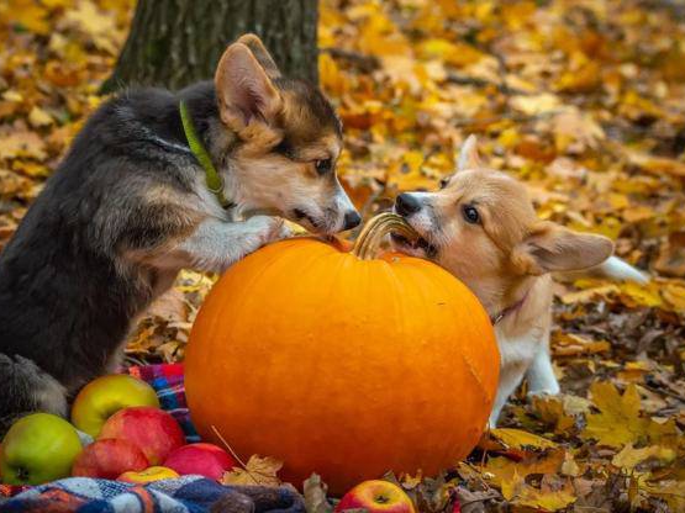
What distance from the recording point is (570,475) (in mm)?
3381

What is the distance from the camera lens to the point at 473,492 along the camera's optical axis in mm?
3151

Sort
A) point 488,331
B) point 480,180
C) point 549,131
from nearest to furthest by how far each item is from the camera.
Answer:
point 488,331
point 480,180
point 549,131

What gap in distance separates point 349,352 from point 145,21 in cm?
358

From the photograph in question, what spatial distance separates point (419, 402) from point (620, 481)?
867 mm

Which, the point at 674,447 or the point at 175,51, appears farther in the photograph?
the point at 175,51

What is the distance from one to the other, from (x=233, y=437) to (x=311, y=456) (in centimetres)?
29

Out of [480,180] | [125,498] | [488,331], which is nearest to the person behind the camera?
[125,498]

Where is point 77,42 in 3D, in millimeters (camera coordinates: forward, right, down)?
(7539, -2285, -1844)

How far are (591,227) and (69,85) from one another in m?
3.98

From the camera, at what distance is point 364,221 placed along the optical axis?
17.1ft

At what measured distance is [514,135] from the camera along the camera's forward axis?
7.21 m

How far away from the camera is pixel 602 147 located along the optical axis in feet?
25.0

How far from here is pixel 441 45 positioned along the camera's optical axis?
885 centimetres

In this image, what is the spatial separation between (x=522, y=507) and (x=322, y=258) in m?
1.12

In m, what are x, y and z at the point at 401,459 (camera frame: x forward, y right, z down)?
(3.06, 0.21, 0.70)

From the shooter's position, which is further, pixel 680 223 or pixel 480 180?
pixel 680 223

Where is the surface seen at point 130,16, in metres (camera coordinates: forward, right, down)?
(8.41, -2.04, -2.30)

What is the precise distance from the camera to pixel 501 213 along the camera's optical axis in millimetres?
4111

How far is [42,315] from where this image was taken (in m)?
3.44

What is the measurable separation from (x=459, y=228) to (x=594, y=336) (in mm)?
1552

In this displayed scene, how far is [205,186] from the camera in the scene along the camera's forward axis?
3.58 meters

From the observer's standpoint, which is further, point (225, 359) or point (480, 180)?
point (480, 180)
